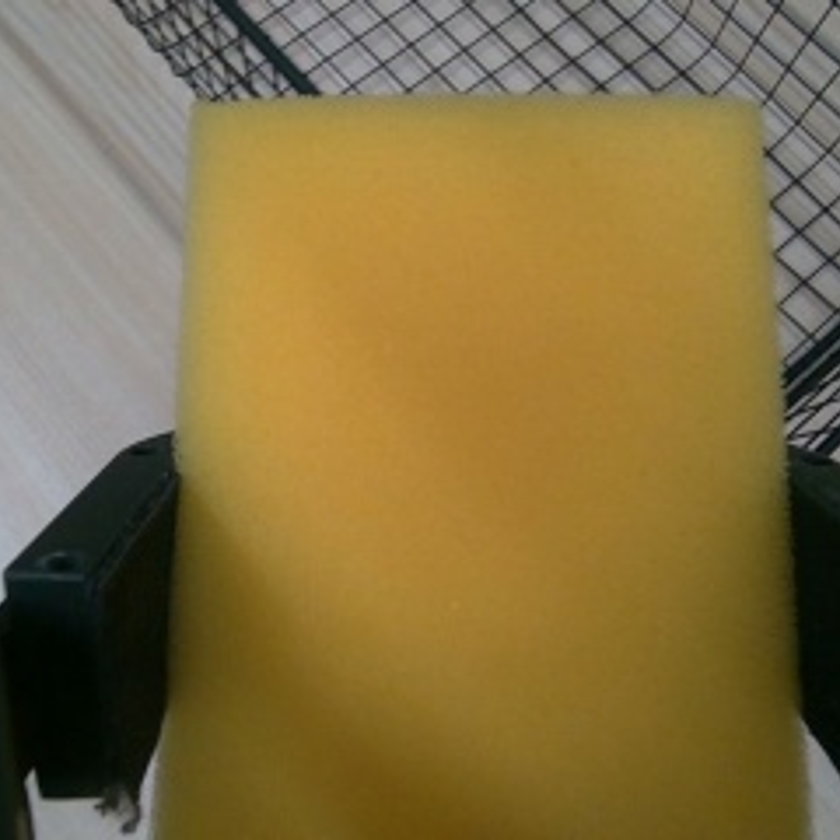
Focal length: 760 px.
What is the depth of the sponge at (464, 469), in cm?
8.1
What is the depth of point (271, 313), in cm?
8.0
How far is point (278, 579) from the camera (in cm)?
7.7
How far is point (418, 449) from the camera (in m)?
0.08
